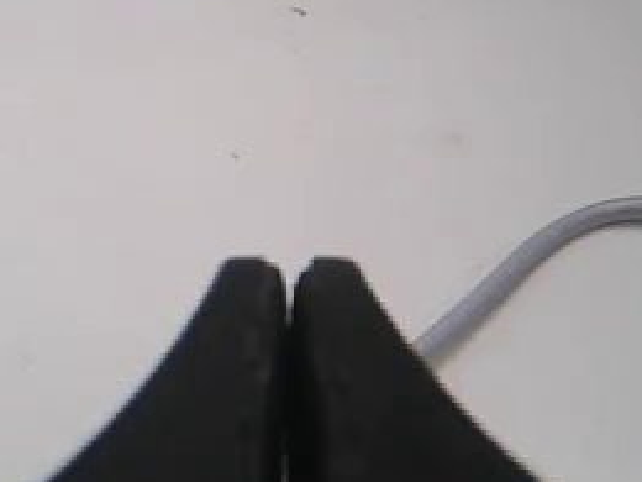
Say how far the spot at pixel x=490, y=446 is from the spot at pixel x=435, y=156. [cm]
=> 35 centimeters
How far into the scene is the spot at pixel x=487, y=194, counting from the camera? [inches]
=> 16 inches
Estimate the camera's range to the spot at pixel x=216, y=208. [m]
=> 0.41 meters
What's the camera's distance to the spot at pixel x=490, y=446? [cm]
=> 9 centimeters
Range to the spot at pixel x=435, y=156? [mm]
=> 428 millimeters
